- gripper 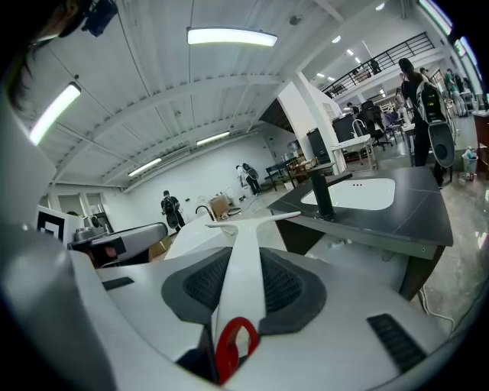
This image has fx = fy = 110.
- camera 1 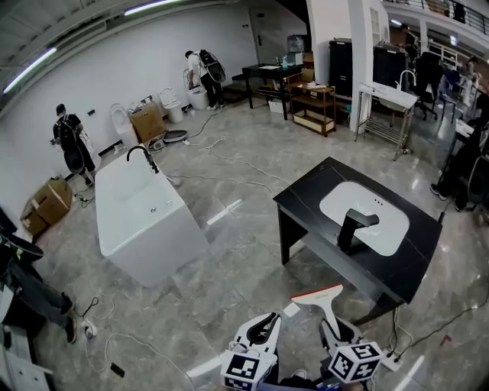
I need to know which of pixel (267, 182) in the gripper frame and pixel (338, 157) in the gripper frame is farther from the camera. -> pixel (267, 182) in the gripper frame
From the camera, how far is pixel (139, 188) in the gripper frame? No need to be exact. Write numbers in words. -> three hundred eighty-four centimetres
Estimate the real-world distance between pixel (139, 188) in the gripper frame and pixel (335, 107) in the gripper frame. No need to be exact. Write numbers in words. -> eight hundred ninety-six centimetres
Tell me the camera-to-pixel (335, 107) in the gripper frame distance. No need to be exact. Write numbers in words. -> three hundred fifty-two centimetres
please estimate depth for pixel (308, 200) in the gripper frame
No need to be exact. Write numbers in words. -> fifty-nine centimetres
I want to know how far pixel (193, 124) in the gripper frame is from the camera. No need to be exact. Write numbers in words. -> two hundred ninety-one centimetres
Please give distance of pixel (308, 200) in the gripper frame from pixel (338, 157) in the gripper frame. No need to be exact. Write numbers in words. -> two hundred thirty centimetres
